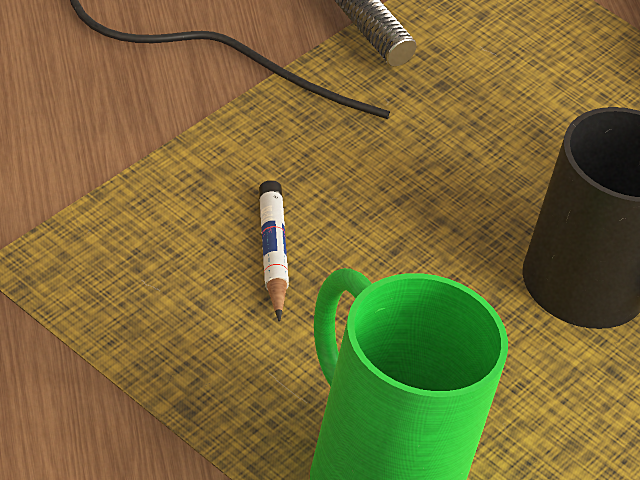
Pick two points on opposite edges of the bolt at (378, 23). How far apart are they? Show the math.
Real span ~ 1.8 cm
Edges: (365, 35), (390, 14)
Span in pixels = sqrt((390 - 365)**2 + (35 - 14)**2) = 33 px
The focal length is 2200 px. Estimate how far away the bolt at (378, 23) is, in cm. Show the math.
Depth = focal length * real span / span in pixels = 2200 * 1.8 / 33 = 120.0 cm
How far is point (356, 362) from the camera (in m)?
0.92
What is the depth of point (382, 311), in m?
0.97
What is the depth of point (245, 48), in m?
1.20
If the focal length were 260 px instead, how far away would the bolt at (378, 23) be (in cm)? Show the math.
Depth = focal length * real span / span in pixels = 260 * 1.8 / 33 = 14.2 cm
